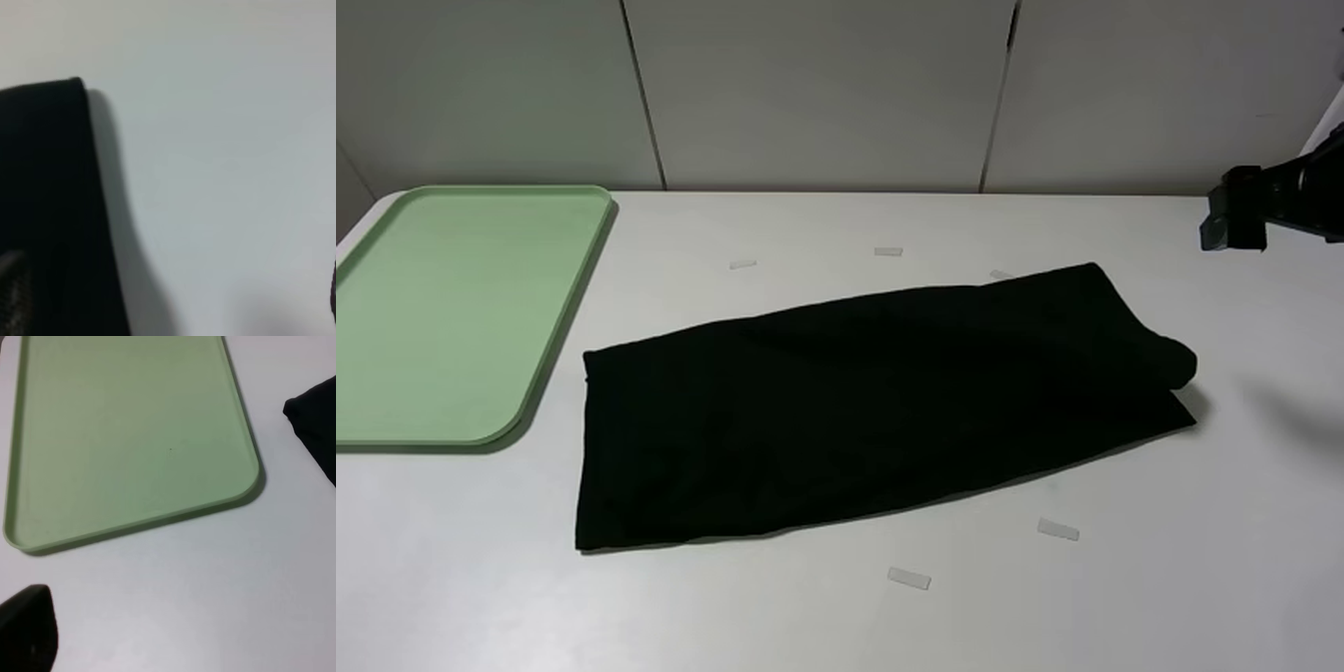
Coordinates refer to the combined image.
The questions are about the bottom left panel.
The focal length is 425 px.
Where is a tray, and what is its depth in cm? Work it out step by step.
Pixel: (126, 434)
Opposite edges: (11, 445), (255, 445)
Size in the image = 255 − 11 = 244 px
Real size ≈ 27.7 cm
Distance = focal length × real size ÷ size in the image = 425 × 27.7 ÷ 244 = 48.2 cm
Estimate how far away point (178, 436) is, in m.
0.464
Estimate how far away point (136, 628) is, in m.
0.368
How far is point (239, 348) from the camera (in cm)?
52.1
